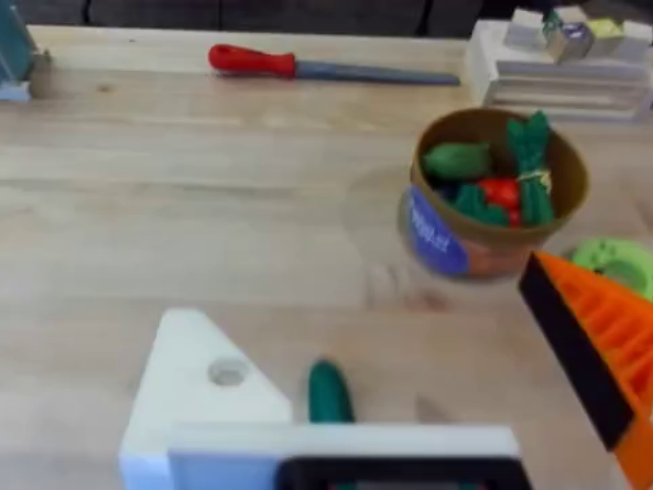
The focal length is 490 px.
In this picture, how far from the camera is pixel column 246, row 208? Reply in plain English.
I'd say 19.6 inches.
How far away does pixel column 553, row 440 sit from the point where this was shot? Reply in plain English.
Roughly 15.7 inches from the viewpoint.
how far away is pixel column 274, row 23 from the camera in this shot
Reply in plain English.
Pixel column 274, row 23 sits about 84.1 inches away.
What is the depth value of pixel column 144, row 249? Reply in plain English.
Somewhere near 18.3 inches.
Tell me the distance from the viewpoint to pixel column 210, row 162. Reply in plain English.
Its depth is about 20.8 inches.
